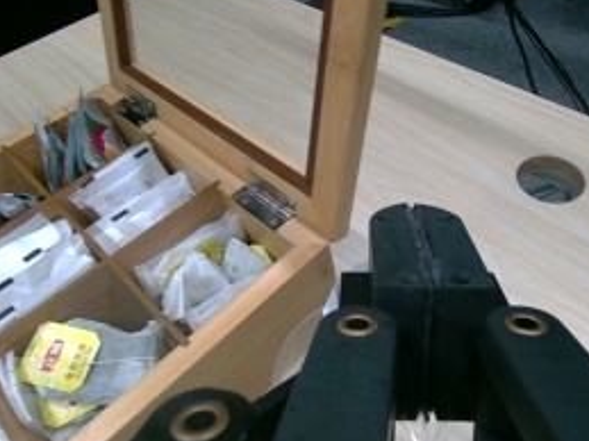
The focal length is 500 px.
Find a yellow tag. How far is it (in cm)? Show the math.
Pixel: (62, 351)
Endpoints: (27, 346), (90, 367)
Size in pixels = sqrt((90 - 27)**2 + (367 - 346)**2) = 66 px
Real size ~ 3.3 cm
Depth = focal length * real size / size in pixels = 500 * 3.3 / 66 = 25.0 cm
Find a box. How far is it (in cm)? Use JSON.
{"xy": [285, 194], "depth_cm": 26.4}
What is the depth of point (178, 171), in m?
0.31
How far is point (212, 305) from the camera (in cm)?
24.2
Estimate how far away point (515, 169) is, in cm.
38.0
